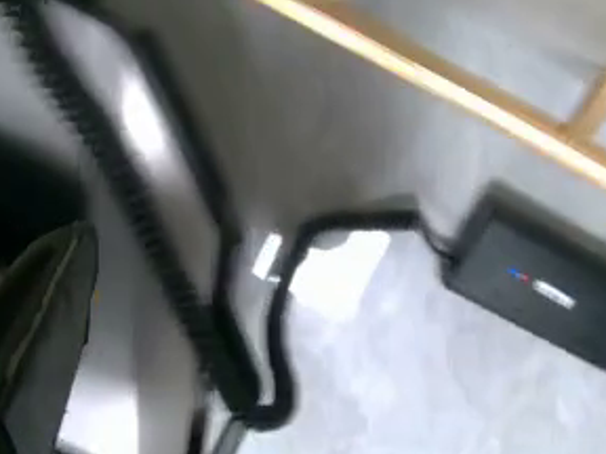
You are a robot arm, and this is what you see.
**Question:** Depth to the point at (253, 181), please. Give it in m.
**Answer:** Maybe 0.734 m.

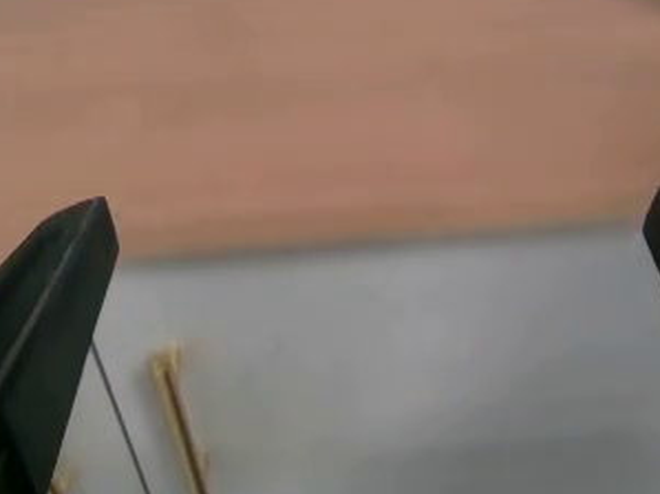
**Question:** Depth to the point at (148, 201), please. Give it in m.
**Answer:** Maybe 0.291 m.

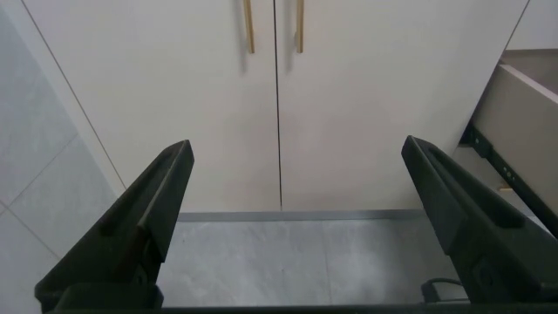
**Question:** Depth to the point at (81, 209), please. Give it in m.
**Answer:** Maybe 0.611 m.

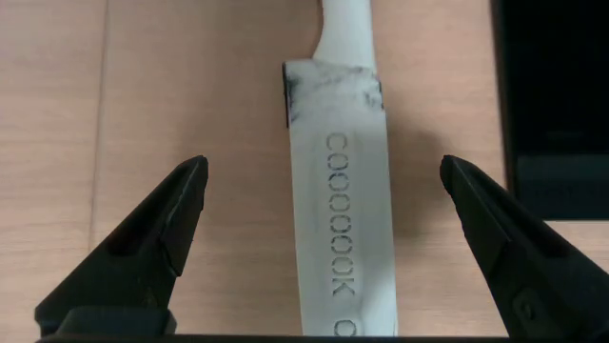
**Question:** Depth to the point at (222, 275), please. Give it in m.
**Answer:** Maybe 0.142 m.

